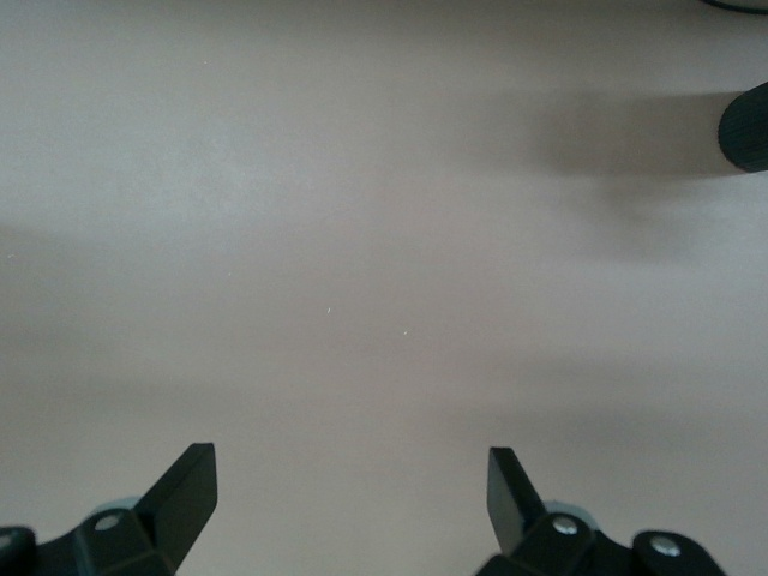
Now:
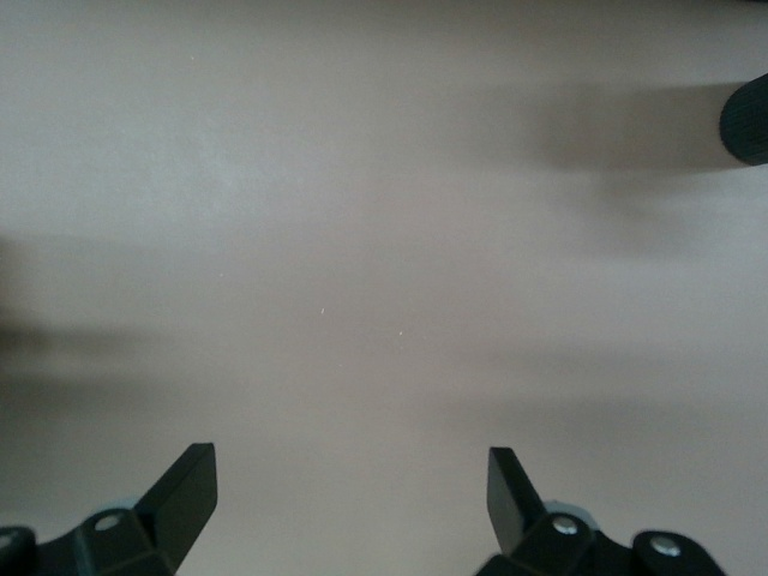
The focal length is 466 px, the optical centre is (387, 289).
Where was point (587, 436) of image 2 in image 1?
[588, 437]
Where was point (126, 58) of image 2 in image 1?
[141, 61]
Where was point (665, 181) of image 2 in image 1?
[665, 187]
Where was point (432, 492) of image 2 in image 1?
[434, 492]
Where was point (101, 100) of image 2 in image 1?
[116, 101]
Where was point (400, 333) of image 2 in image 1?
[404, 332]
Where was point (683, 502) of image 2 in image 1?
[683, 504]
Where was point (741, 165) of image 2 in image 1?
[739, 171]
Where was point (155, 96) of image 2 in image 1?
[168, 98]
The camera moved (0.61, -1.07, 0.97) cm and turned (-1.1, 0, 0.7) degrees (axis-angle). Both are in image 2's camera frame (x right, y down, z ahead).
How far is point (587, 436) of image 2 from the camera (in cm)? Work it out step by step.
Same point in image 1: (588, 437)
Lens distortion: small
Corrected for the turn = (588, 437) rotated by (1.1, 0, -0.7) degrees = (589, 425)
Shift in y = 425 - 436 = -11 px
Pixels from centre = 425 - 289 = 136 px
Depth = (focal length * move down - pixels from centre * move ahead) / shift = (466 * (-1.07) - 136 * 0.97) / (-11) = (-498.62 - 131.92) / (-11) = -630.54 / (-11) = 57.3 cm
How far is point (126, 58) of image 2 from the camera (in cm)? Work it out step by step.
Same point in image 1: (141, 61)
Lens distortion: small
Corrected for the turn = (141, 61) rotated by (1.1, 0, -0.7) degrees = (136, 53)
Shift in x = 136 - 126 = 10 px
Pixels from centre = 136 - 387 = -251 px
Depth = (focal length * move right - pixels from centre * move ahead) / shift = (466 * 0.61 - (-251) * 0.97) / 10 = (284.26 - (-243.47)) / 10 = 527.73 / 10 = 52.8 cm
